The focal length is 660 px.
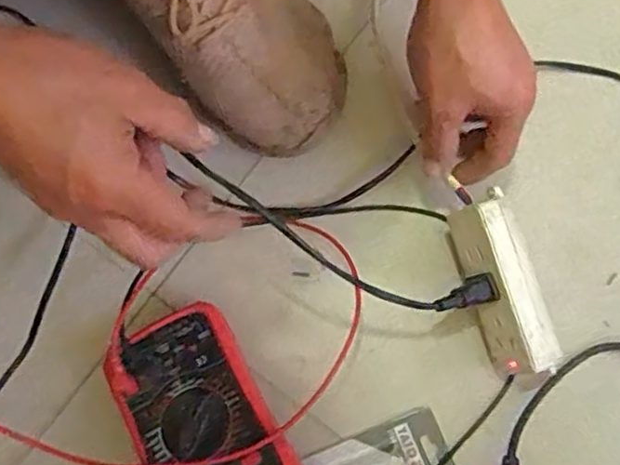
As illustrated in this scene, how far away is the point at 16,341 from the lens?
510mm

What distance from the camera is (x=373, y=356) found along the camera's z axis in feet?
1.592

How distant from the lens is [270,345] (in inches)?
19.40

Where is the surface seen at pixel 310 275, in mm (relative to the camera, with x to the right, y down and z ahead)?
(0, 32, 497)

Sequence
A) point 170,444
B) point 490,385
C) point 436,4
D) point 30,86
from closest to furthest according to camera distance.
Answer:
point 30,86
point 436,4
point 170,444
point 490,385

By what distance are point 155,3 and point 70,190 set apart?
0.196 m

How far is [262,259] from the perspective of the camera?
0.503 m

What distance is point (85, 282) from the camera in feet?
1.669

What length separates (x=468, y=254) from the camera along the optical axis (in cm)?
46.1

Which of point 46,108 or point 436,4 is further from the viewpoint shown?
point 436,4

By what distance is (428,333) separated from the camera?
0.486 meters

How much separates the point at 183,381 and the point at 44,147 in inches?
7.83

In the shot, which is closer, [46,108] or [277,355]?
[46,108]

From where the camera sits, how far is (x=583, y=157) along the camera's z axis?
515mm

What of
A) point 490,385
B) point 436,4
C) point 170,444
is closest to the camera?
point 436,4

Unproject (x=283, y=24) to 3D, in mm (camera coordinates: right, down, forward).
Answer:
(-20, -152, 483)

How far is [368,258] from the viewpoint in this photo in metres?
0.498

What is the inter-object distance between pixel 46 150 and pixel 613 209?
0.408 meters

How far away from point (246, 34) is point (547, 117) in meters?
0.242

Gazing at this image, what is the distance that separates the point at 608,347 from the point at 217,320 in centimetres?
28.3

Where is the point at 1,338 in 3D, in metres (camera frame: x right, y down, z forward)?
(-0.232, 0.080, 0.509)

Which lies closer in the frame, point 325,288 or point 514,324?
point 514,324

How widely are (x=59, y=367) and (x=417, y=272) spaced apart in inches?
10.68
